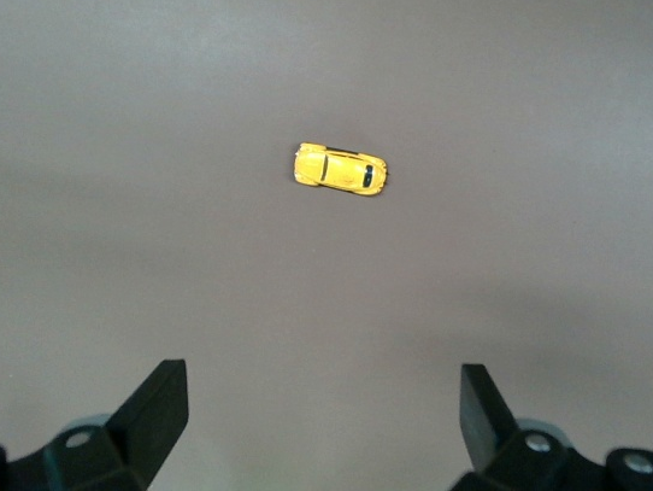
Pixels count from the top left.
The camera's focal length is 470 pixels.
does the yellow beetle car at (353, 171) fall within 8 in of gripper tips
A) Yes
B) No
B
